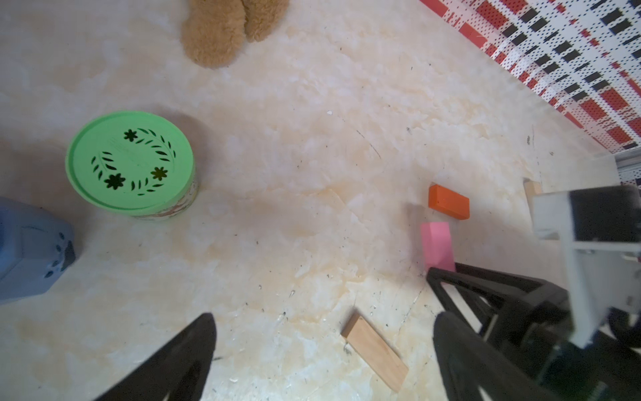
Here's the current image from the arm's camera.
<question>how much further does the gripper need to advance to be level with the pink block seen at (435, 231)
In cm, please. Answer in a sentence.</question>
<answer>The pink block seen at (435, 231) lies ahead of the gripper tips, along the gripper axis, by 13.3 cm.</answer>
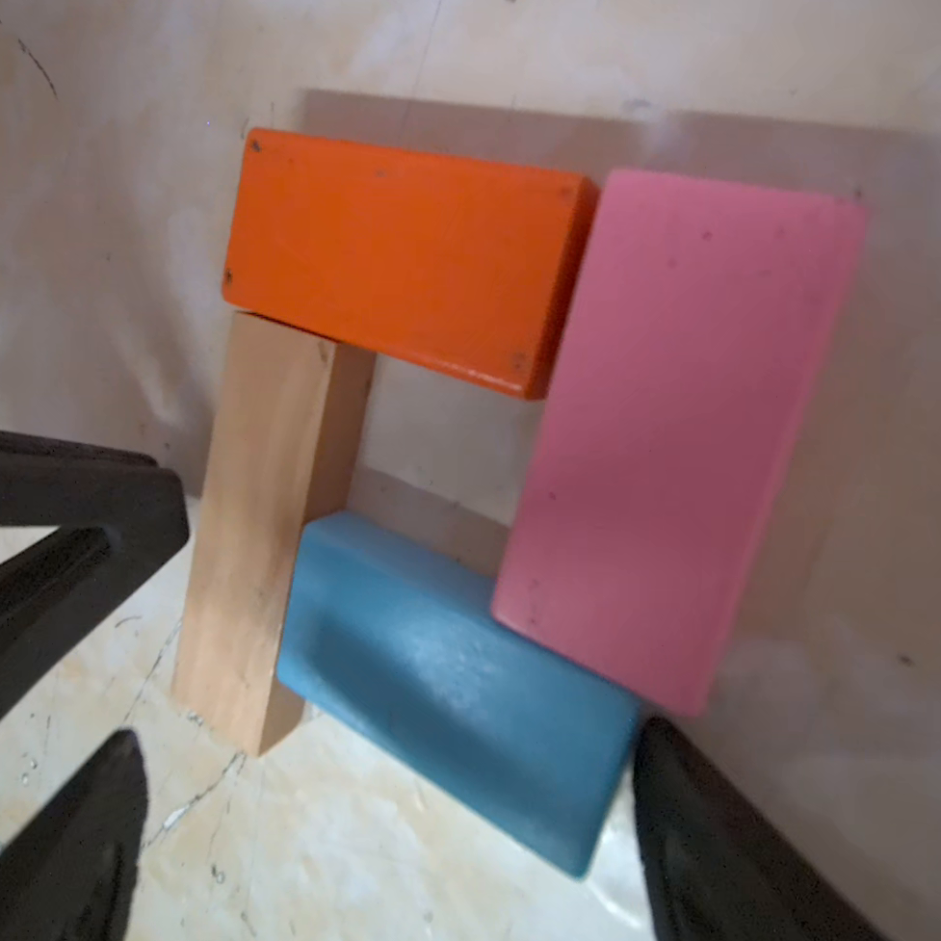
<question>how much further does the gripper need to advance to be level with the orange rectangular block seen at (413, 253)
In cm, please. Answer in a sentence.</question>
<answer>The orange rectangular block seen at (413, 253) lies ahead of the gripper tips, along the gripper axis, by 3.3 cm.</answer>
